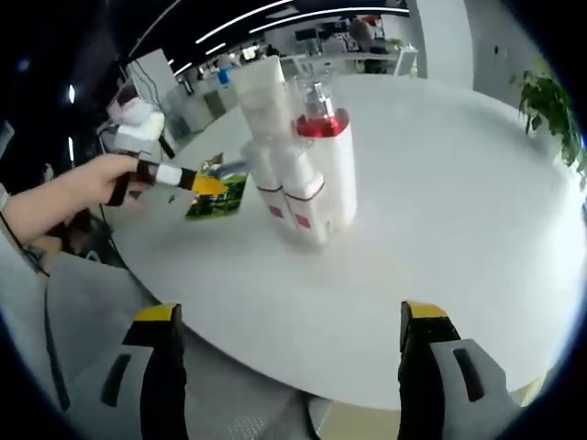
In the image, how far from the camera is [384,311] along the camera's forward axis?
0.151 meters

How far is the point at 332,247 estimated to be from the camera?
211mm

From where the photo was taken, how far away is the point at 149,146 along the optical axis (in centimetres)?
20.0

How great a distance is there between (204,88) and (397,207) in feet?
12.223

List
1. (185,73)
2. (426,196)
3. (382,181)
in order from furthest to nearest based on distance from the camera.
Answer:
(185,73) > (382,181) > (426,196)

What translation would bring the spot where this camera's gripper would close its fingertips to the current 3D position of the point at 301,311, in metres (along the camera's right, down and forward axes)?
(-0.001, 0.033, 0.047)

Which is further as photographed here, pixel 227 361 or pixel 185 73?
pixel 185 73

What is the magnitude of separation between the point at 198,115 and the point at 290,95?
12.793ft

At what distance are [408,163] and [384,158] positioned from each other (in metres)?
0.042

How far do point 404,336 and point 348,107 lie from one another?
540 mm

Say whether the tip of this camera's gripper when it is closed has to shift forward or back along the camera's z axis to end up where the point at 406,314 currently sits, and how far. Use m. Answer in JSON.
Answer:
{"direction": "back", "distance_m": 0.048}

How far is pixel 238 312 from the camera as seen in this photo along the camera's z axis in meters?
0.190

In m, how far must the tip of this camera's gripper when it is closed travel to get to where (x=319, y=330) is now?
0.058

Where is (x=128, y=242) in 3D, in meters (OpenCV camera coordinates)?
(-0.396, 0.053, 0.352)

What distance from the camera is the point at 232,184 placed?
1.125 feet

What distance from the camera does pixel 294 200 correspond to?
16.0cm

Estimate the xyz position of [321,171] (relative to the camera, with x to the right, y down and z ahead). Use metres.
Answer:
(0.026, -0.042, 0.162)

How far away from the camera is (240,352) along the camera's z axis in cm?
15.9

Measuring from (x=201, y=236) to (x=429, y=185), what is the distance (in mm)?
350

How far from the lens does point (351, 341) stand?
0.468ft

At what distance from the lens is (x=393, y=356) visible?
121 mm

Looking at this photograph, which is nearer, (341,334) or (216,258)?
(341,334)

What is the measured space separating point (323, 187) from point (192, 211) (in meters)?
0.272

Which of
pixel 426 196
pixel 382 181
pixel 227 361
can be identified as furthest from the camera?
pixel 382 181

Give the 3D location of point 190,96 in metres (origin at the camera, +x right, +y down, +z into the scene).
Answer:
(-1.961, -2.432, 2.860)

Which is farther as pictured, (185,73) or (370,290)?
(185,73)

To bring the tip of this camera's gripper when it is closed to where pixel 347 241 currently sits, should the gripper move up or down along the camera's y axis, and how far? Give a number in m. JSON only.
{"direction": "up", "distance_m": 0.032}
